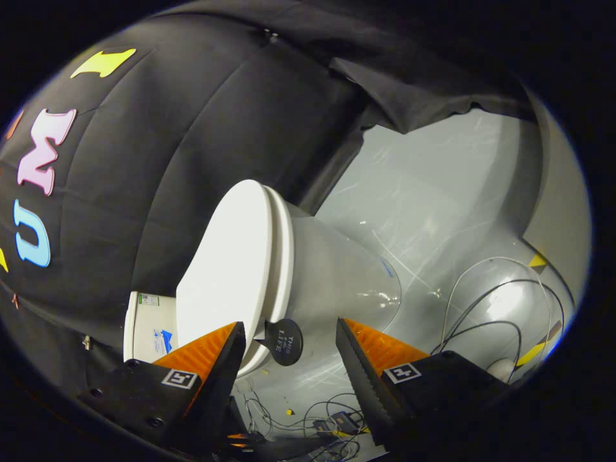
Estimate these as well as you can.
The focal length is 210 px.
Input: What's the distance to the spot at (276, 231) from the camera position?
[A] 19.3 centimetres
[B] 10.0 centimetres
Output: [A] 19.3 centimetres
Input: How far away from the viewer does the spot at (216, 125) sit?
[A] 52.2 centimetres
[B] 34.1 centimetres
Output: [A] 52.2 centimetres
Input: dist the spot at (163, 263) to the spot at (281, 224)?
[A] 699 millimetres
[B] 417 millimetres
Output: [A] 699 millimetres
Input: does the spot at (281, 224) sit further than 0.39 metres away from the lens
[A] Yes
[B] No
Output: [B] No
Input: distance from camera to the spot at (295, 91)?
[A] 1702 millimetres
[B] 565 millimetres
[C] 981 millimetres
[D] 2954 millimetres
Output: [B] 565 millimetres
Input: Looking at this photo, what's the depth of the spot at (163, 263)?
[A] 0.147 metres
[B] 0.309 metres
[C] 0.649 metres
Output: [C] 0.649 metres
